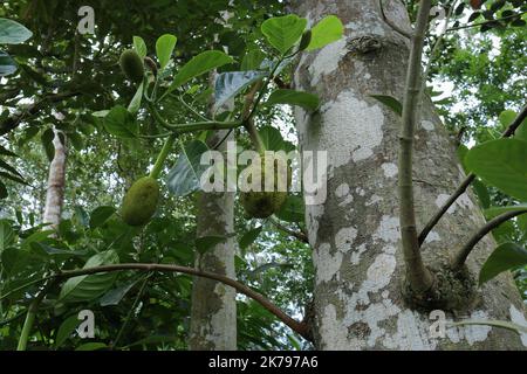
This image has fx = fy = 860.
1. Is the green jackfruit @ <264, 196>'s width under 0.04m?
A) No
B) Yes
A
